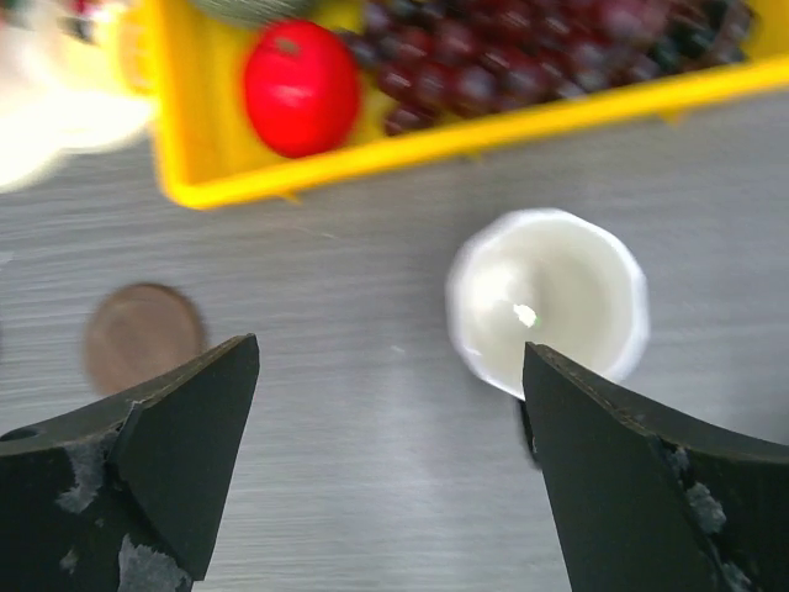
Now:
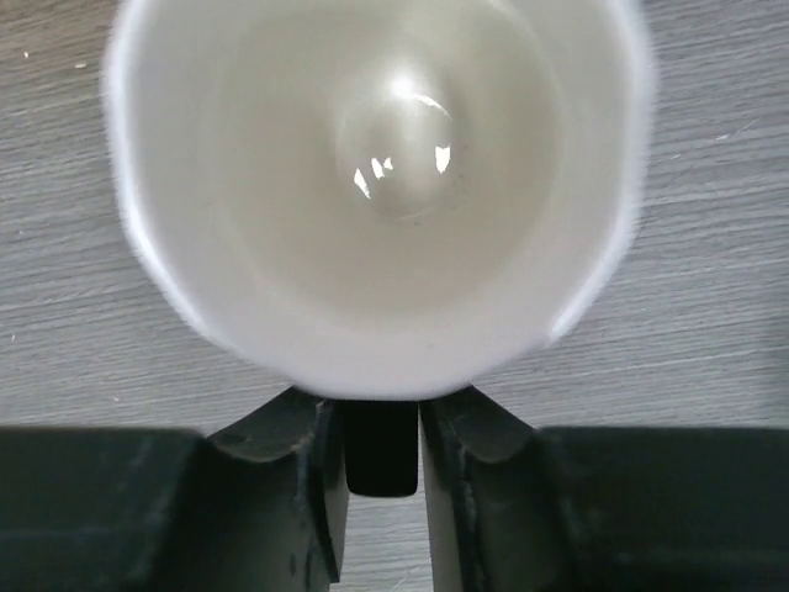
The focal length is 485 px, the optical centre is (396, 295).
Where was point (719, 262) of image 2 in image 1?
[697, 378]
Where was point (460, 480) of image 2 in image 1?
on the gripper
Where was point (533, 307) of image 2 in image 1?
[612, 362]
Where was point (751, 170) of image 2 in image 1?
[710, 326]
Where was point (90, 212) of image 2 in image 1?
[317, 315]
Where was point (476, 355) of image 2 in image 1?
moved
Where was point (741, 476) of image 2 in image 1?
on the gripper
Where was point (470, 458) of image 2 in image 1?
on the gripper
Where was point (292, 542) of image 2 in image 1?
on the gripper
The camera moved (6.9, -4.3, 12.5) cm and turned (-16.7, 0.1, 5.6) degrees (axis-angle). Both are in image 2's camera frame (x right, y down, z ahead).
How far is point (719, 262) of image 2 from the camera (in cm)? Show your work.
In image 1: (697, 378)
Lens distortion: small
Without the rotation = (697, 378) rotated by (16.7, -0.1, -5.6) degrees = (696, 206)
Parallax in y = 206 - 262 = -56 px
Pixels from centre = 206 - 295 = -89 px
Depth = (focal length · move down - pixels from centre · move ahead) / parallax = (485 · (-4.3) - (-89) · 12.5) / (-56) = (-2085.5 - (-1112.5)) / (-56) = -973 / (-56) = 17.4 cm
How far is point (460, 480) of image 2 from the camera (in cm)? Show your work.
In image 1: it moves with the camera, so can't triangulate
Depth ≈ 6.3 cm
